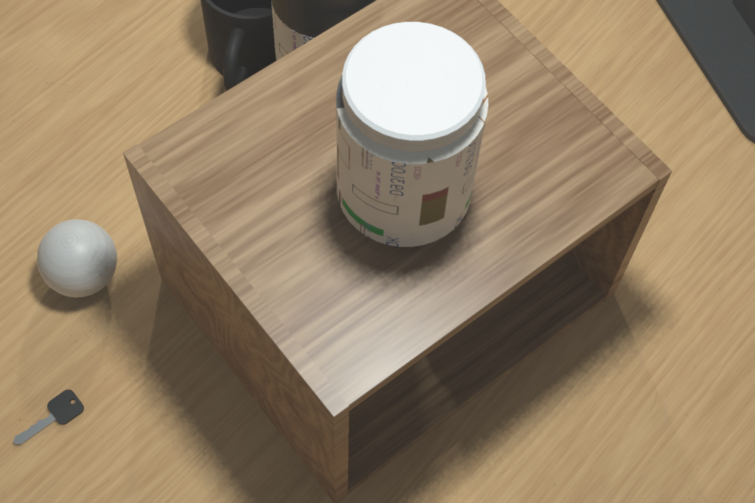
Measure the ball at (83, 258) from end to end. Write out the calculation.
Actual size ≈ 5.5 cm
Edge pixels: (37, 258), (116, 258)
Size in pixels = 116 − 37 = 79 px
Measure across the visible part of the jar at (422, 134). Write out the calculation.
Actual size ≈ 7.8 cm
Edge pixels: (336, 134), (482, 134)
Size in pixels = 482 − 336 = 146 px
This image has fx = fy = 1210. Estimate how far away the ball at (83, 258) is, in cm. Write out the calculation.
Distance = focal length × actual size ÷ size in pixels = 1210 × 5.5 ÷ 79 = 84.2 cm
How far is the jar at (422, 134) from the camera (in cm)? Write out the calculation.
Distance = focal length × actual size ÷ size in pixels = 1210 × 7.8 ÷ 146 = 64.6 cm
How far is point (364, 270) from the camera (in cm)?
71.4
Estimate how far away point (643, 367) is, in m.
0.885
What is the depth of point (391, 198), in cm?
66.7
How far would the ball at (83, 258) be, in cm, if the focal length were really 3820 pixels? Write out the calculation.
Distance = focal length × actual size ÷ size in pixels = 3820 × 5.5 ÷ 79 = 265.9 cm
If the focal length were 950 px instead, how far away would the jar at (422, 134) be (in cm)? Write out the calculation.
Distance = focal length × actual size ÷ size in pixels = 950 × 7.8 ÷ 146 = 50.8 cm
